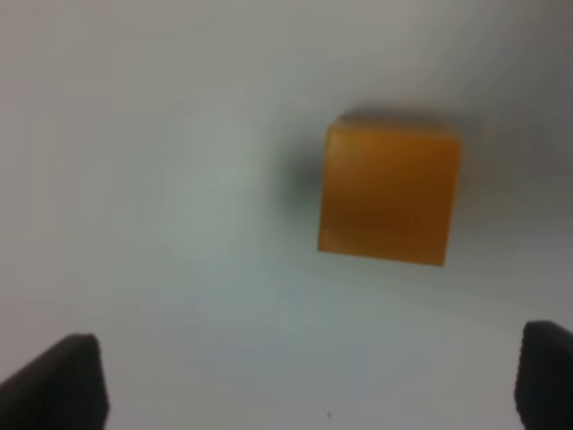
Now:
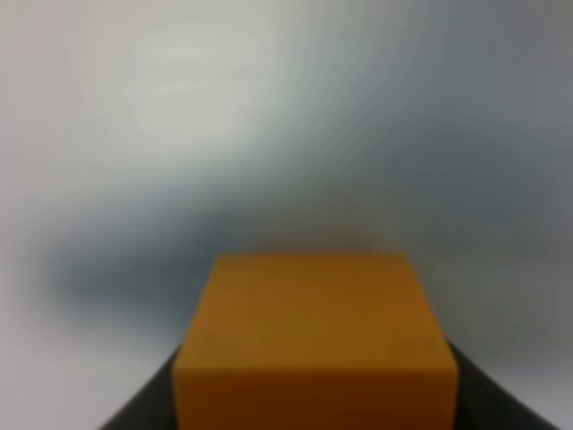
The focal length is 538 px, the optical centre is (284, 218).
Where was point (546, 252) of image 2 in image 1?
[505, 142]
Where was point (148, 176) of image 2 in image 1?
[275, 96]
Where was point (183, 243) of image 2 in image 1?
[291, 137]
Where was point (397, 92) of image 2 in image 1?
[417, 46]
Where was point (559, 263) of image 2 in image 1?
[513, 150]
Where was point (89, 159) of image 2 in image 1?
[244, 86]
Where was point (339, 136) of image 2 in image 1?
[384, 72]
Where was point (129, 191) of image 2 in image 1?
[264, 105]
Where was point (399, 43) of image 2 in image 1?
[418, 19]
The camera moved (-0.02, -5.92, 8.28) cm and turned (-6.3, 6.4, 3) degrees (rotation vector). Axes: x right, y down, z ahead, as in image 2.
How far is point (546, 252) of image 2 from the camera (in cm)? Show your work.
In image 1: (505, 142)
Lens distortion: small
With the camera's turn undone = (505, 142) rotated by (6.3, -6.4, -3) degrees = (436, 75)
Disparity in y = 75 - 252 = -177 px
Pixels from centre = 75 - 218 = -143 px
Depth = (focal length * move down - pixels from centre * move ahead) / disparity = (538 * (-5.92) - (-143) * 8.28) / (-177) = (-3184.96 - (-1184.04)) / (-177) = -2000.92 / (-177) = 11.3 cm
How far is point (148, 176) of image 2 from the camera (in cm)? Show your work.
In image 1: (275, 96)
Lens distortion: small
With the camera's turn undone = (275, 96) rotated by (6.3, -6.4, -3) degrees = (205, 33)
Disparity in y = 33 - 176 = -143 px
Pixels from centre = 33 - 218 = -185 px
Depth = (focal length * move down - pixels from centre * move ahead) / disparity = (538 * (-5.92) - (-185) * 8.28) / (-143) = (-3184.96 - (-1531.8)) / (-143) = -1653.16 / (-143) = 11.6 cm
